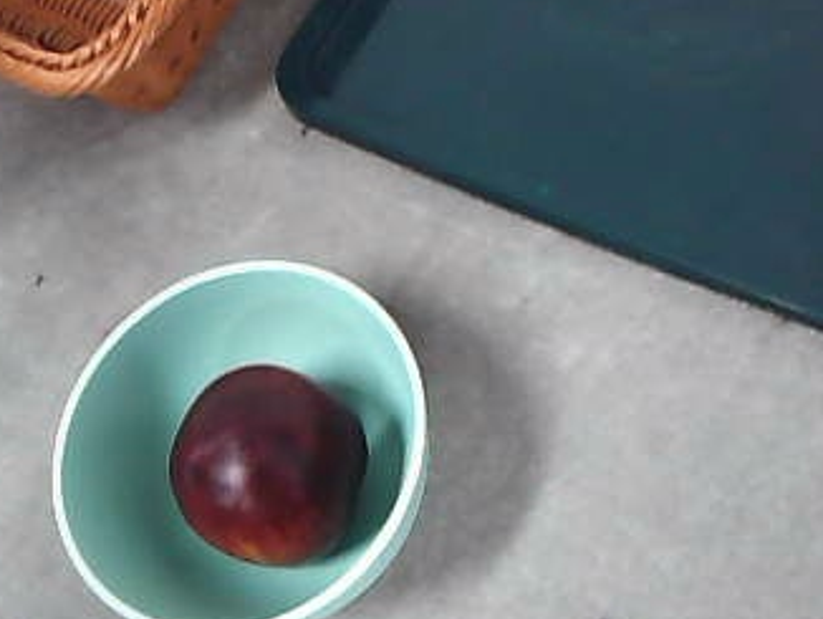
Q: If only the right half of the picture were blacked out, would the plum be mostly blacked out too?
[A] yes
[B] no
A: [B]
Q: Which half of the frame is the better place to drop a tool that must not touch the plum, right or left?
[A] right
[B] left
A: [A]
